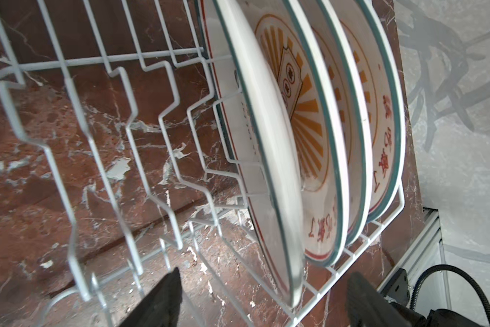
Prompt: Looking at this photo, what's the depth of the round plate at pixel (253,111)? No need to be exact.
Response: Estimated at 8 cm.

Prompt: Which way in the onboard image, up or down, gets the tool pointing at the round plate at pixel (253,111)?
Response: I'd say up.

